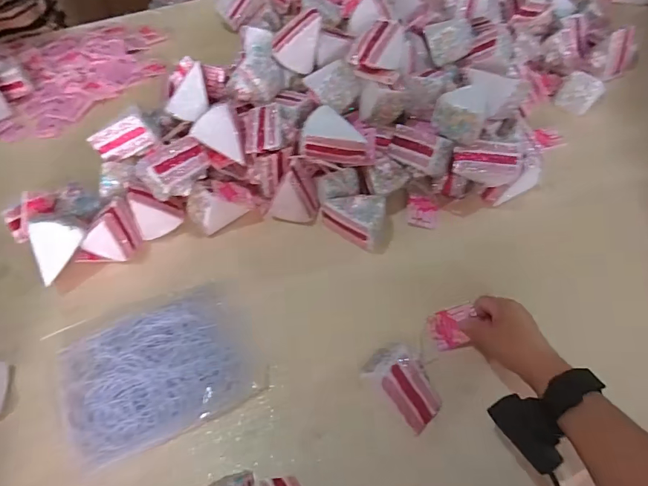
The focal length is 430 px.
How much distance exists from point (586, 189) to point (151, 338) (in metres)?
0.692

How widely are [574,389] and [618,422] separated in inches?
1.57

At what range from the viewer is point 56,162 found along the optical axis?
0.713m

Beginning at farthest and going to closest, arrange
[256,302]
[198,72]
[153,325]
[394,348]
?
[198,72] → [256,302] → [153,325] → [394,348]

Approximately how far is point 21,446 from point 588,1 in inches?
50.79

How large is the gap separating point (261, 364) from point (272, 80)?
1.375 ft

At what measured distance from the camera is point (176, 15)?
1.004 metres

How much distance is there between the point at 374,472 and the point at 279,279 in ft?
0.893

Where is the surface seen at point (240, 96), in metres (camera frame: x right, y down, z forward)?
(-0.126, -0.220, 0.640)

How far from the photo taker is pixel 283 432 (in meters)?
0.488

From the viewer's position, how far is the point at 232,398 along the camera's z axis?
49.7cm

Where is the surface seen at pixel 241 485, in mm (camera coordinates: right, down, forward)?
(-69, 203, 355)

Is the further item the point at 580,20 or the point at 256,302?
the point at 580,20

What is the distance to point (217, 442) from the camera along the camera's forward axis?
1.559ft

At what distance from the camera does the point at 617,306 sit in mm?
592

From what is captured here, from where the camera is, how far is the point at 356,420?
49.4 centimetres

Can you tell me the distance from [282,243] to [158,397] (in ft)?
0.868

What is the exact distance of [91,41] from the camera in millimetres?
944

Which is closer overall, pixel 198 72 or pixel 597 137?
pixel 198 72

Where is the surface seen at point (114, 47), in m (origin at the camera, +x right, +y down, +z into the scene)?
(-0.455, -0.424, 0.925)

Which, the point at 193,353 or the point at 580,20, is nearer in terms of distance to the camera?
the point at 193,353

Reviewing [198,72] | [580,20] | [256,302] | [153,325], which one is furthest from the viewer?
[580,20]

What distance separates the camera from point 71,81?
0.862m
